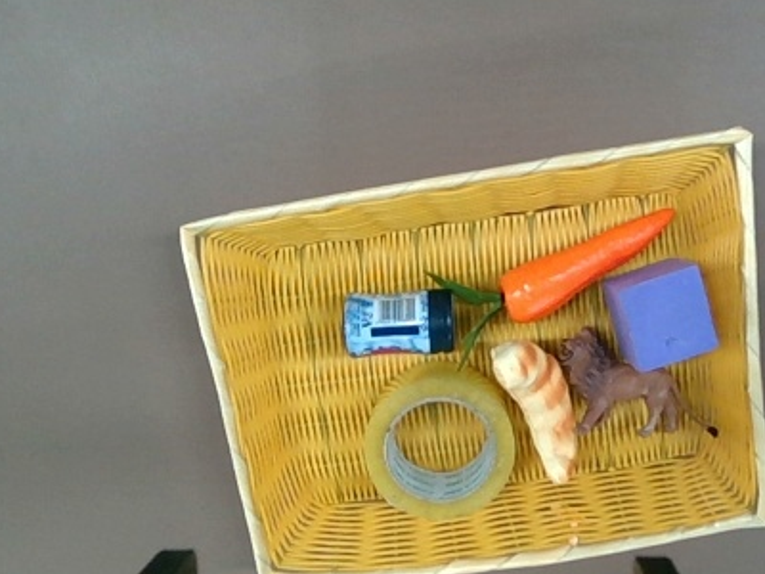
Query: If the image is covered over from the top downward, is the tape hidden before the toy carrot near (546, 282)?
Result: No.
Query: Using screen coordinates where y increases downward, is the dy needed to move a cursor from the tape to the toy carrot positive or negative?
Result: Negative.
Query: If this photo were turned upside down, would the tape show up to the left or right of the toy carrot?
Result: Right.
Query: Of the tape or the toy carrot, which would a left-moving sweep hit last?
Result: The tape.
